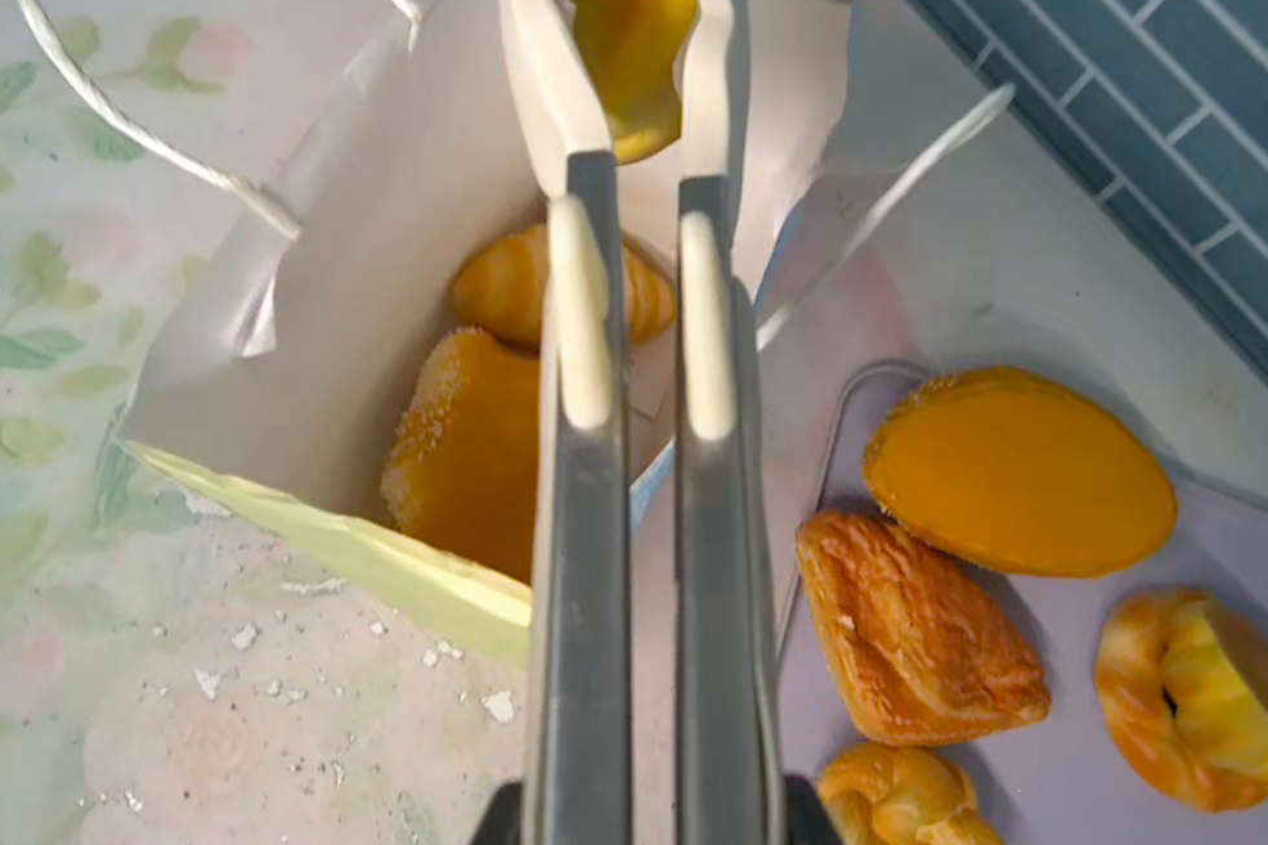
Suppose someone exchanges the positions of the croissant and the flaky pastry; where would the flaky pastry sit relative to the croissant in the photo, right or left?
left

Using column numbers that increase to the right, is the column of the flaky pastry the smaller number compared with the sugared bun at (473, 441)?
no

Approaching the croissant to sweep it apart from the flat bun at (1022, 475): come at it from the right or left, in camera terms?
right

Which side of centre would the paper bag at (346, 267) appear on in a copy of this photo wrongly mirrored left-to-right twice, left or right?
left

In a horizontally flipped copy of this photo, is the sugared bun at (473, 441) to the right or left of the flat bun at (1022, 475)?
right

